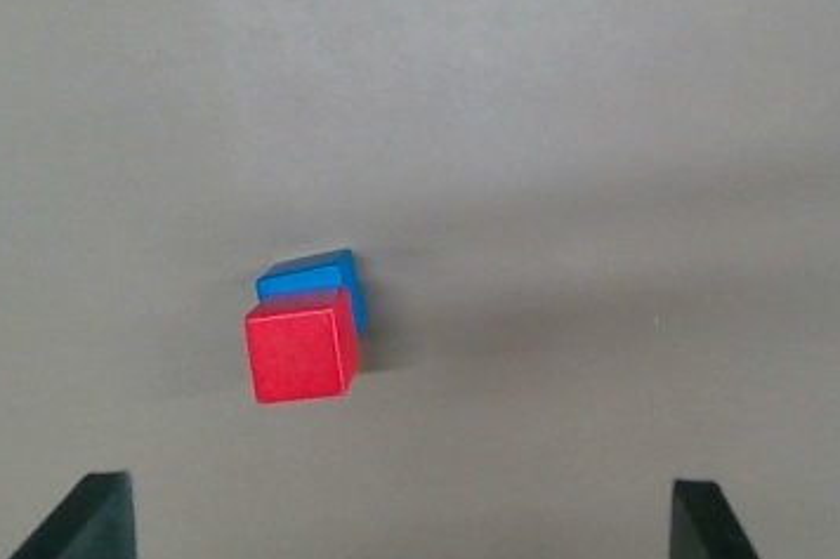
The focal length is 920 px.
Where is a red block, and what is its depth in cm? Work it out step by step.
Pixel: (305, 345)
Endpoints: (251, 353), (358, 338)
Size in the image = √((358 - 251)² + (353 - 338)²) = 108 px
True size ≈ 6.0 cm
Distance from the camera = focal length × true size / size in the image = 920 × 6.0 / 108 = 51.1 cm
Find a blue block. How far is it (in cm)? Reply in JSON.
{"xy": [326, 270], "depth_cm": 52.9}
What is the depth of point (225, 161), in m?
0.570
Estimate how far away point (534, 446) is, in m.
0.582
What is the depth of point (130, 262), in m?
0.579
